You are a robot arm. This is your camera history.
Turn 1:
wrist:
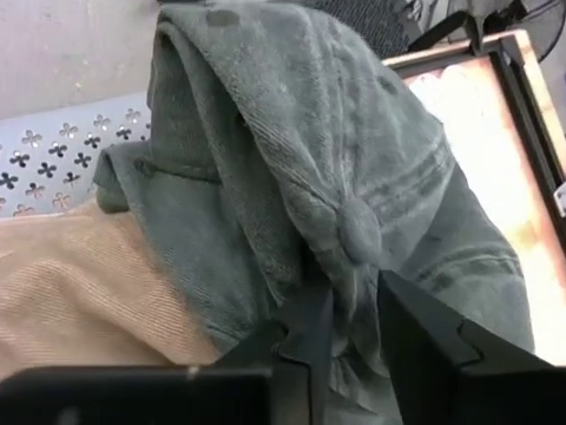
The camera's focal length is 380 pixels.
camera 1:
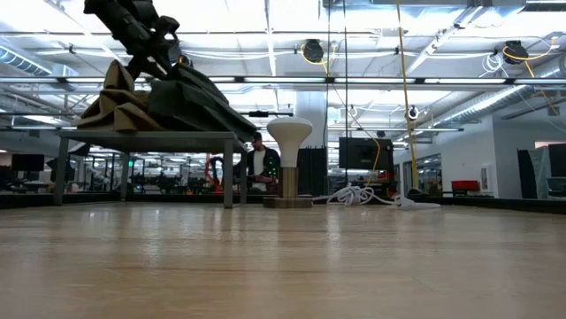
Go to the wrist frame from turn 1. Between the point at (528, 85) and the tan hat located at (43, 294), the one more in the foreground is the tan hat located at (43, 294).
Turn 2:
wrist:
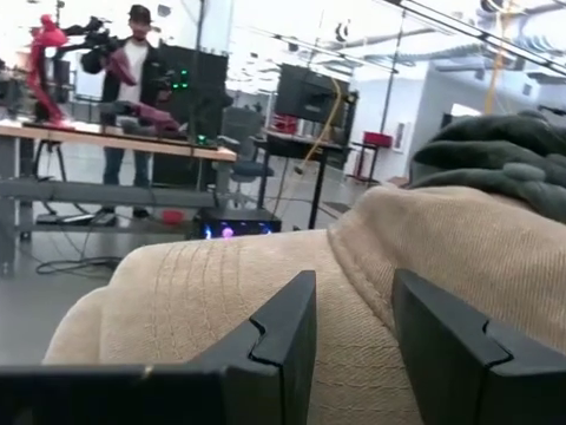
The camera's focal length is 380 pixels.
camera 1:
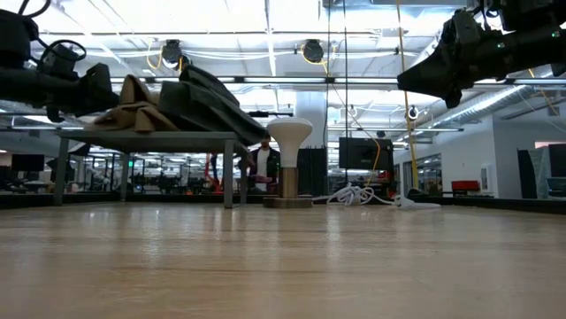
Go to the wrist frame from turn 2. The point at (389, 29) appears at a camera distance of 4254 mm.
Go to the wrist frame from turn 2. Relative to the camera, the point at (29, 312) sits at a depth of 1756 mm.
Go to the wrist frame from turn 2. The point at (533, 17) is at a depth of 3944 mm.
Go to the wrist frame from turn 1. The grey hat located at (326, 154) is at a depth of 106 mm.
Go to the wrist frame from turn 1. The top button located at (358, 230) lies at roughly 103 mm from the camera.
